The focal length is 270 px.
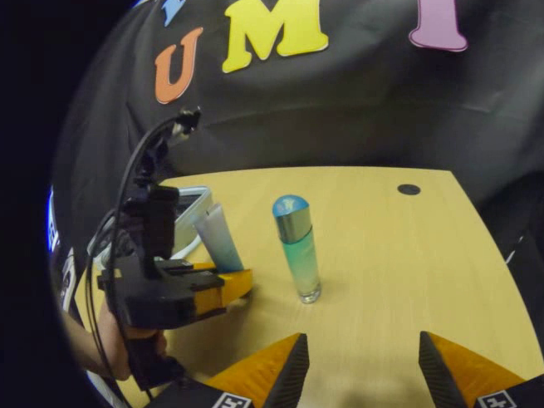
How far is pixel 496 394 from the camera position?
40 millimetres

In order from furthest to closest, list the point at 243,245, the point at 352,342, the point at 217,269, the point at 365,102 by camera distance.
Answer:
the point at 365,102, the point at 243,245, the point at 217,269, the point at 352,342

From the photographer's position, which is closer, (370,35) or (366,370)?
(366,370)

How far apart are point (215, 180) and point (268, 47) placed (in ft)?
1.542

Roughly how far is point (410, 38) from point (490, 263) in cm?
61.1

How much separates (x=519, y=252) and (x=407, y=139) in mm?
623

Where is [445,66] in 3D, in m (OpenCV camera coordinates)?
(0.385, -0.415, 0.473)

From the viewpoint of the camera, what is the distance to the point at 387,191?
1.702 ft

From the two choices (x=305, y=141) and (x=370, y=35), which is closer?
(x=370, y=35)

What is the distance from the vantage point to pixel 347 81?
59.5 cm

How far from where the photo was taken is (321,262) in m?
0.364

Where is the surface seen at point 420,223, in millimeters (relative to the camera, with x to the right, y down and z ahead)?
(247, 36, 389)

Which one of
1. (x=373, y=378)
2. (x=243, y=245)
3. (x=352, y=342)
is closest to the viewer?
(x=373, y=378)

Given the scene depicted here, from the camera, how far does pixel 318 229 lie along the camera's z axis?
1.448 ft

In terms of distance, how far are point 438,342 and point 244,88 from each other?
813 mm

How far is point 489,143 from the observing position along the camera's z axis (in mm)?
516

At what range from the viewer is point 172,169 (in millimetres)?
1041

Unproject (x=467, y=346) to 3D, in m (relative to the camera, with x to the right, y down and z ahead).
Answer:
(0.182, 0.165, 0.171)

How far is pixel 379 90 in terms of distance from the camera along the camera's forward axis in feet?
1.884

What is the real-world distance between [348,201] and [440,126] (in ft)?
1.179

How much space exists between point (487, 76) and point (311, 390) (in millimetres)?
810

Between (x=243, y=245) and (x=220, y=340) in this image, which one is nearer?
(x=220, y=340)

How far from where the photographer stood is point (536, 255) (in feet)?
1.653
